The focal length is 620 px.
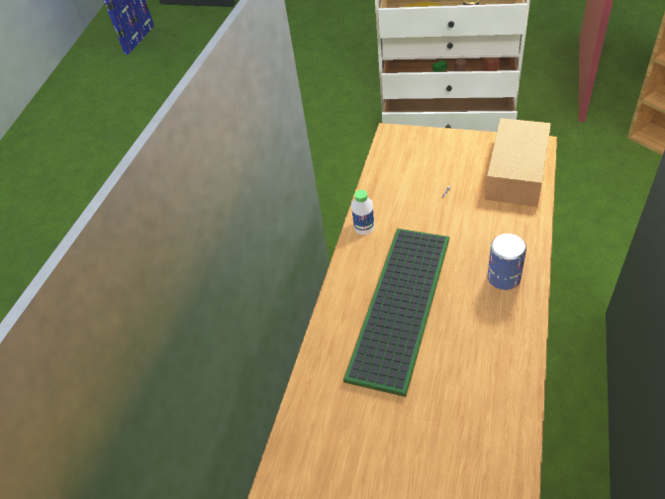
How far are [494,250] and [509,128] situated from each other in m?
0.464

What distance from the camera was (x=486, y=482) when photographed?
1.090 metres

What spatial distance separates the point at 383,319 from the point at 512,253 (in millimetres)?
304

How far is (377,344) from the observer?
4.242 feet

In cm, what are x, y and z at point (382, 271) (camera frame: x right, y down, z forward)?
(11.5, 5.1, 142.3)

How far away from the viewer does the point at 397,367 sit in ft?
4.089

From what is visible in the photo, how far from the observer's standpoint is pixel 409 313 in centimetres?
133.3

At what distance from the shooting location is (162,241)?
118.8cm

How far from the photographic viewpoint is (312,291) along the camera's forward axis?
87.17 inches

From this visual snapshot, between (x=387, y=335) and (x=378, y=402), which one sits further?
(x=387, y=335)

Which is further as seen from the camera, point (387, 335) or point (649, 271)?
point (649, 271)

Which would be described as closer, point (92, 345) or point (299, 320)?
point (92, 345)

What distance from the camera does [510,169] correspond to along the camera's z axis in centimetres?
150.9

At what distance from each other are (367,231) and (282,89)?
480 millimetres

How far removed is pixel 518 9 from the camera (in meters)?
2.551

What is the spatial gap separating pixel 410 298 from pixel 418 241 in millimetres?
171

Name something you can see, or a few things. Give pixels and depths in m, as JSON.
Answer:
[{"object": "box", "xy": [518, 162], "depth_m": 1.523}, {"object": "can", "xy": [506, 261], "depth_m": 1.295}, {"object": "keyboard", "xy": [398, 313], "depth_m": 1.336}, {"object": "bottle", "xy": [362, 213], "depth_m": 1.473}]

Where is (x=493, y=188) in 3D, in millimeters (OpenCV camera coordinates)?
(398, -150, 1527)
